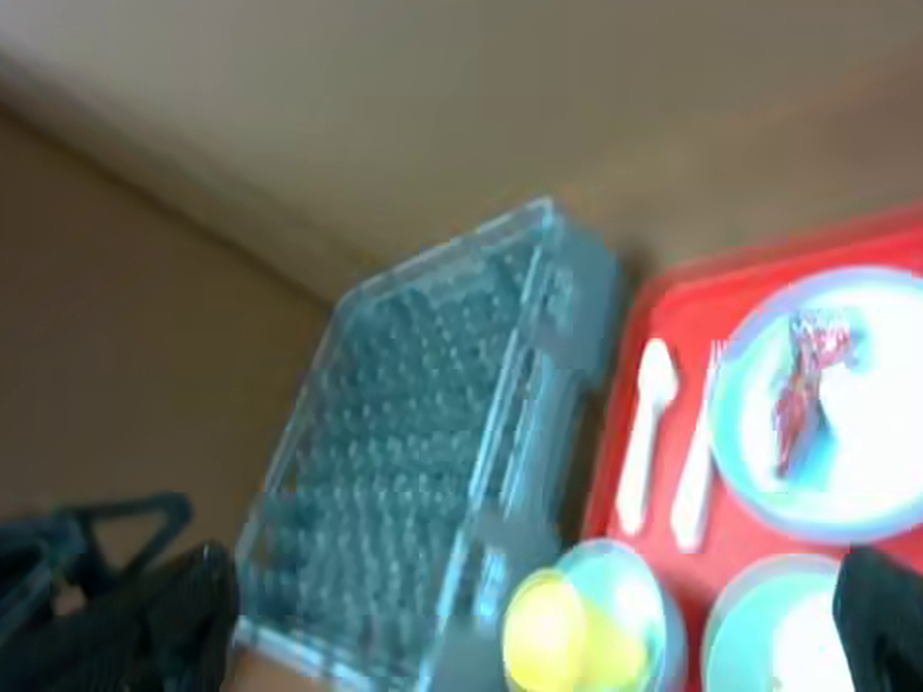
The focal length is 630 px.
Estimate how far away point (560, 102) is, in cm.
68.8
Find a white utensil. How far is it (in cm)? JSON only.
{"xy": [660, 375], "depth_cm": 55.6}
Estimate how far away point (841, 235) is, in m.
0.49
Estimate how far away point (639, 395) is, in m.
0.57
